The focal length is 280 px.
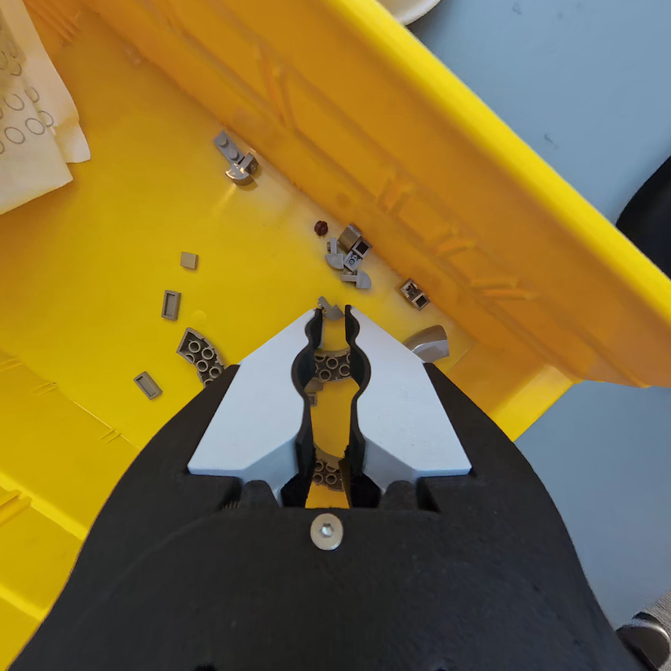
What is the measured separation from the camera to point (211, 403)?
81 millimetres

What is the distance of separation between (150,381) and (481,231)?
18.1cm

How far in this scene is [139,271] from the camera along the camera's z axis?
0.157 m

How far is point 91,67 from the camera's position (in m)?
0.140

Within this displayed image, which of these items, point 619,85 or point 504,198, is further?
point 619,85

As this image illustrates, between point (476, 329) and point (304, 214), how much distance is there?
10.7 centimetres

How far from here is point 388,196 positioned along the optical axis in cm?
9.3

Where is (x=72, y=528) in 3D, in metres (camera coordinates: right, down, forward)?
(-0.120, 0.088, 0.128)

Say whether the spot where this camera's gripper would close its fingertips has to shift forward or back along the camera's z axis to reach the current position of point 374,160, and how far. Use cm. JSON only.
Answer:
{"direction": "back", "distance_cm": 7.1}

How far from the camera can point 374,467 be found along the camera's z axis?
0.231 feet

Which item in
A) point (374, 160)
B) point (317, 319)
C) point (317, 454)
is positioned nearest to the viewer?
point (374, 160)

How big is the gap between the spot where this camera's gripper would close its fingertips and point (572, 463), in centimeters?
17.5

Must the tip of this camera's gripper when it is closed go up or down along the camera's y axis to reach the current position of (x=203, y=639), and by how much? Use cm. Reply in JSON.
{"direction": "down", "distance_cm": 5.7}

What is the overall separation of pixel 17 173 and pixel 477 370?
0.233 metres

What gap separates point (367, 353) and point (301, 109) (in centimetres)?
7.9

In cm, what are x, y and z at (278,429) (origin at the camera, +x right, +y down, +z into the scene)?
(-1.5, 2.4, 7.3)

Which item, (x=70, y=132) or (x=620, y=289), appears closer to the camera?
(x=620, y=289)

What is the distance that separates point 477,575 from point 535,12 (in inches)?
8.83

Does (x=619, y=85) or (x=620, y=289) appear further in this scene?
(x=619, y=85)

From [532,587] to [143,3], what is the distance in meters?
0.186

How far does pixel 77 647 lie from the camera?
39mm

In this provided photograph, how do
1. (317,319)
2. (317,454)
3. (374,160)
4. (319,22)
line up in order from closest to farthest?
(319,22)
(374,160)
(317,319)
(317,454)

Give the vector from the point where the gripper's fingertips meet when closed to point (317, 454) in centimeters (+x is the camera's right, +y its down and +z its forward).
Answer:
(-1.0, 8.5, 1.4)

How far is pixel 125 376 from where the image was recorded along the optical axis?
0.551 feet

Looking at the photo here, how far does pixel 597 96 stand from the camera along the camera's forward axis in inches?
5.50

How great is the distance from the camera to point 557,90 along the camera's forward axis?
0.458 feet

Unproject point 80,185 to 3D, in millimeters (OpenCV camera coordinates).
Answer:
(-136, -80, 150)
